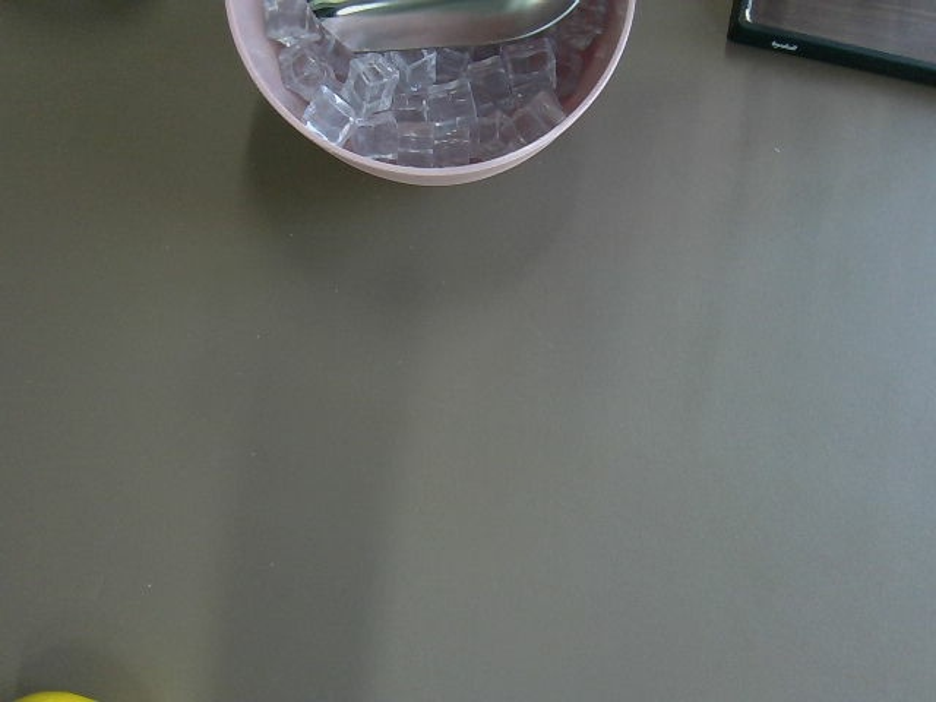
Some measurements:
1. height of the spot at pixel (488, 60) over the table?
About 6 cm.
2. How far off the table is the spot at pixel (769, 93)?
About 0 cm.
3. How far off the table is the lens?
About 41 cm.
